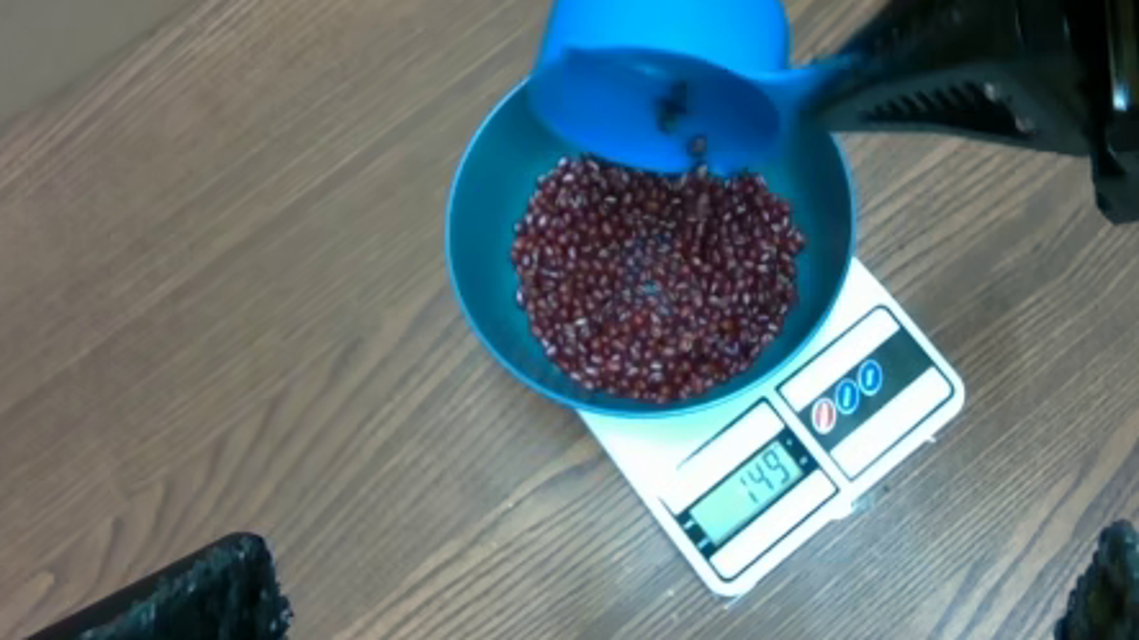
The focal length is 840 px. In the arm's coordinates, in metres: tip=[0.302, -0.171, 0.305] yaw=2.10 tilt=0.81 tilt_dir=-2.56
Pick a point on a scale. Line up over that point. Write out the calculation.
Scale: at (752, 469)
Spot straight below the gripper: (722, 591)
Error right in the picture ≈ 0.013 m
Error up in the picture ≈ 0.055 m
Picture right, in the arm's axes = (cos(yaw), sin(yaw)) = (cos(2.10), sin(2.10)) = (-0.505, 0.863)
Picture up, in the arm's axes = (-sin(yaw), cos(yaw)) = (-0.863, -0.505)
Move = error right * picture right + error up * picture up = 0.013 * (-0.505, 0.863) + 0.055 * (-0.863, -0.505) = (-0.054, -0.017) m
Goal = tip + move = (0.302, -0.171) + (-0.054, -0.017) = (0.248, -0.188) m
Length of the move = sqrt((-0.054)^2 + (-0.017)^2) = 0.057 m
Lined up already (within 0.02 m)? 0.057 >= 0.02, so no
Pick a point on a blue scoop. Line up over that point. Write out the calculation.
Blue scoop: at (667, 88)
Spot straight below the gripper: (722, 591)
Error right in the picture ≈ -0.016 m
Error up in the picture ≈ 0.160 m
Picture right, in the arm's axes = (cos(yaw), sin(yaw)) = (cos(2.10), sin(2.10)) = (-0.505, 0.863)
Picture up, in the arm's axes = (-sin(yaw), cos(yaw)) = (-0.863, -0.505)
Move = error right * picture right + error up * picture up = -0.016 * (-0.505, 0.863) + 0.160 * (-0.863, -0.505) = (-0.130, -0.095) m
Goal = tip + move = (0.302, -0.171) + (-0.130, -0.095) = (0.172, -0.266) m
Length of the move = sqrt((-0.130)^2 + (-0.095)^2) = 0.161 m
Lined up already (within 0.02 m)? 0.161 >= 0.02, so no
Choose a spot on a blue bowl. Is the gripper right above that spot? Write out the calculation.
Blue bowl: at (512, 155)
Spot straight below the gripper: (722, 591)
Error right in the picture ≈ -0.092 m
Error up in the picture ≈ 0.184 m
Picture right, in the arm's axes = (cos(yaw), sin(yaw)) = (cos(2.10), sin(2.10)) = (-0.505, 0.863)
Picture up, in the arm's axes = (-sin(yaw), cos(yaw)) = (-0.863, -0.505)
Move = error right * picture right + error up * picture up = -0.092 * (-0.505, 0.863) + 0.184 * (-0.863, -0.505) = (-0.112, -0.172) m
Goal = tip + move = (0.302, -0.171) + (-0.112, -0.172) = (0.190, -0.343) m
Length of the move = sqrt((-0.112)^2 + (-0.172)^2) = 0.205 m
Lined up (within 0.02 m)? 0.205 >= 0.02, so no
